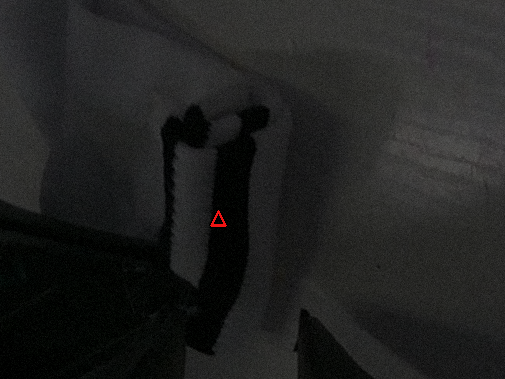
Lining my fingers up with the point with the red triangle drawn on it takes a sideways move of 5 millimeters to the left.
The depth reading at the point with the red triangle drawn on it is 141 millimeters.
